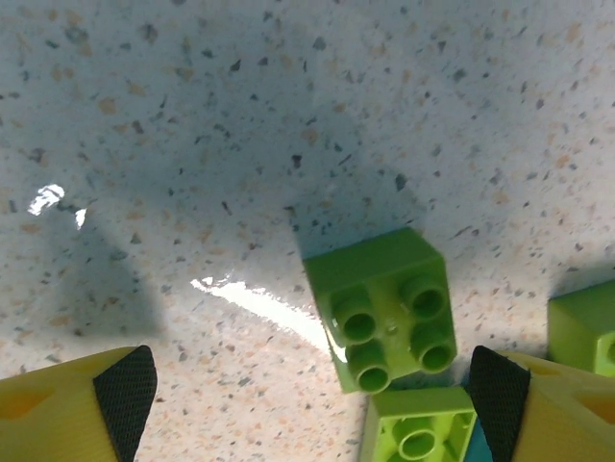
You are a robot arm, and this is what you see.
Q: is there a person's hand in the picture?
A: no, there's no hand in view.
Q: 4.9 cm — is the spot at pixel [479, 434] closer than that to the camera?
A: No.
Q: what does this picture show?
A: a gripper with yellow fingers and dark pads is over a speckled, shiny surface with a few green toy bricks on it.
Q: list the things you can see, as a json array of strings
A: ["green toy bricks", "part of a teal object", "yellow gripper fingers with dark pads", "speckled surface"]
